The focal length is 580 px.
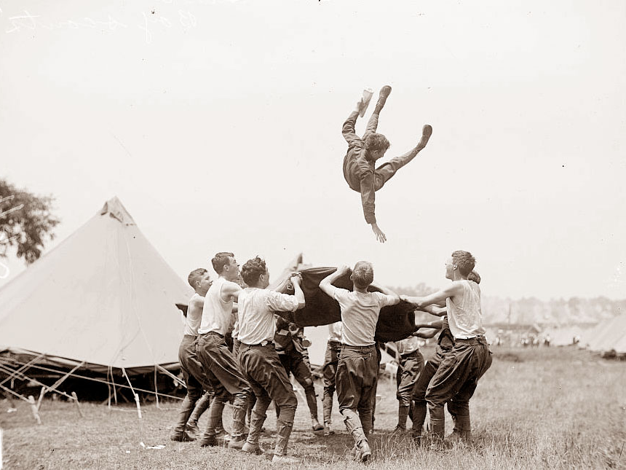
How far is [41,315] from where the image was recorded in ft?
31.3

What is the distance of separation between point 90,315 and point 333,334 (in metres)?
4.44

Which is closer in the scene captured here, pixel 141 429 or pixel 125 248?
pixel 141 429

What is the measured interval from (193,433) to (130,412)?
2.24 metres

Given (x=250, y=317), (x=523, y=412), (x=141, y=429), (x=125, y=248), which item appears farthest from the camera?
(x=125, y=248)

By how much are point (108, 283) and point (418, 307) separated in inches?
253

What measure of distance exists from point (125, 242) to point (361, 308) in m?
7.01

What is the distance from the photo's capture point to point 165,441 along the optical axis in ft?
20.3

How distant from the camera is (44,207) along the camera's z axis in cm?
2586

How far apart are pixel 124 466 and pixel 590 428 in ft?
18.1

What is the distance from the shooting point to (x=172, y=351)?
969 cm

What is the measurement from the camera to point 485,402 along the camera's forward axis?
1005cm

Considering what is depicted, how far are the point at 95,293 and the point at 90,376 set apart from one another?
1433 mm

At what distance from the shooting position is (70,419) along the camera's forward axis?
7719mm

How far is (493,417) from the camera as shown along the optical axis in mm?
8089

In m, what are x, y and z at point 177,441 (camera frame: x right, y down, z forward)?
(-1.43, 2.19, 6.17)

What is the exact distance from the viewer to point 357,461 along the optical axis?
5059 mm

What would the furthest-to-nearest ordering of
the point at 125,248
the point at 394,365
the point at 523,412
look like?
the point at 394,365
the point at 125,248
the point at 523,412

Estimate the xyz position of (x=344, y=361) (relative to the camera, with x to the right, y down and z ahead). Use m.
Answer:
(0.29, 1.17, 5.39)

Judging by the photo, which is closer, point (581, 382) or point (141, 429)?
point (141, 429)

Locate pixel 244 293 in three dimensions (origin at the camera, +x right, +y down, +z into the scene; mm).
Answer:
(-663, 562, 5605)

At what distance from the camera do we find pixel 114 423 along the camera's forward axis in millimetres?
7575

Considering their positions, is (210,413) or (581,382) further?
(581,382)
